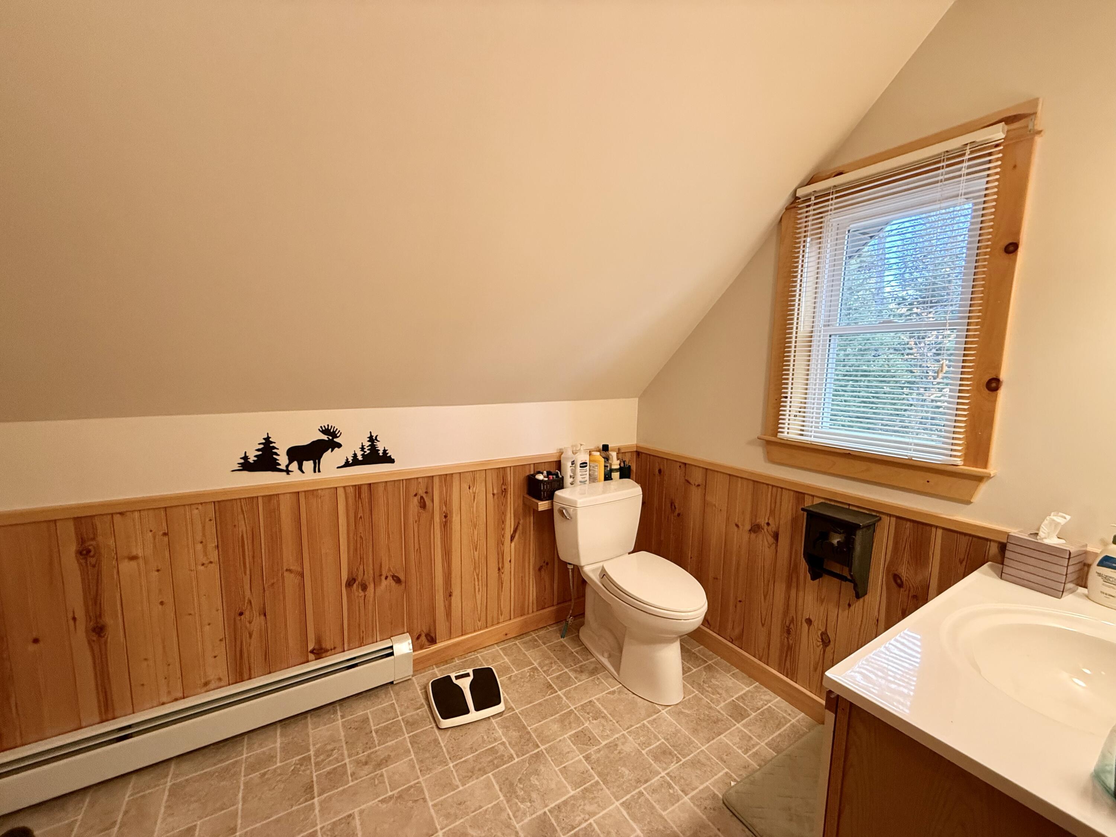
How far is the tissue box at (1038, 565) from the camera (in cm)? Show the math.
Edge pixels: (1004, 555), (1084, 574)
Physical size ≈ 21.6 cm
Apparent size = √((1084 - 1004)² + (574 - 555)²) = 82 px
Focal length ≈ 450 px
Depth = focal length × physical size / apparent size = 450 × 21.6 / 82 = 118.5 cm
